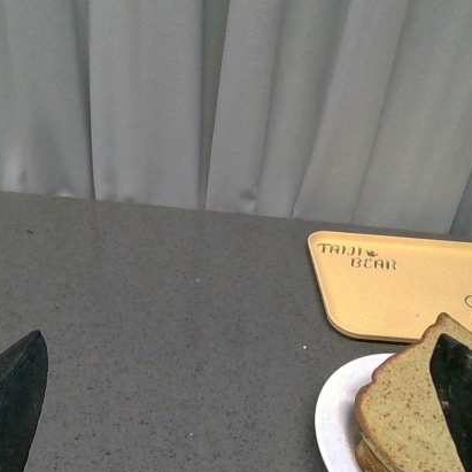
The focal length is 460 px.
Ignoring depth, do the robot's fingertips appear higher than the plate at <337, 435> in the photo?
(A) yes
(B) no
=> A
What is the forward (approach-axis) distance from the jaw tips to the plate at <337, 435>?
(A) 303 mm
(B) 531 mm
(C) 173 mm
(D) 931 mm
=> C
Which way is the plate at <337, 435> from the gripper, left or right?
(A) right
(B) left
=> A
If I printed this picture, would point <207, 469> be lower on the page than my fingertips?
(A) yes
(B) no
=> A
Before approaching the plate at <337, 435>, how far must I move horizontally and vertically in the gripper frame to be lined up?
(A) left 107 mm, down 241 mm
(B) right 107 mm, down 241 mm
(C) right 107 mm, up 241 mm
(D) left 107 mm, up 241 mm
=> B
